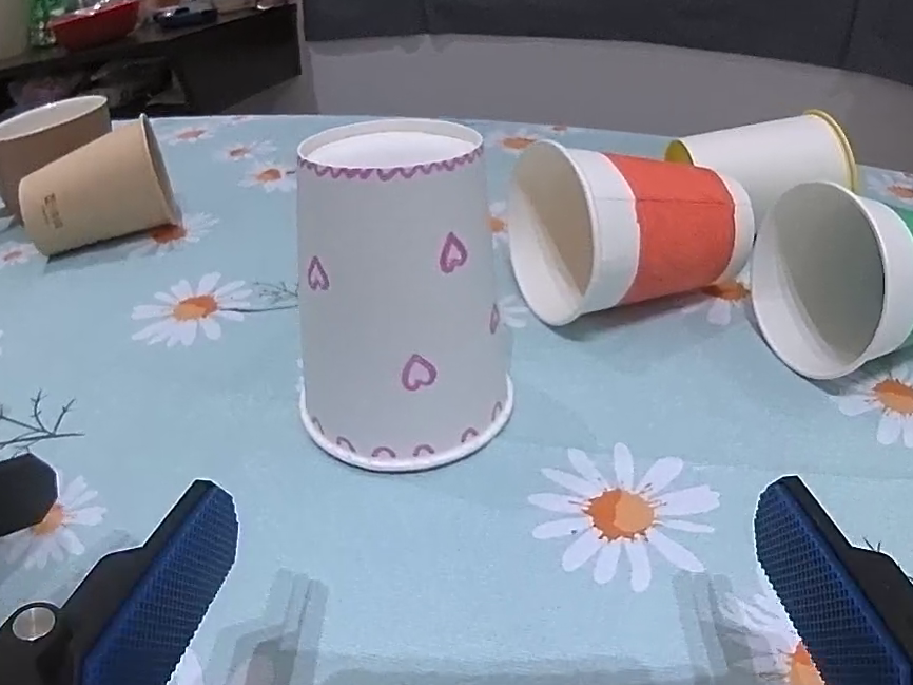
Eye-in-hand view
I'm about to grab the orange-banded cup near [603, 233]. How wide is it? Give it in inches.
2.3 in
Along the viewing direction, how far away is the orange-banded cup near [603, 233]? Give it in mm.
229 mm
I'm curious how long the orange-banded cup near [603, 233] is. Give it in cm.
10.7 cm
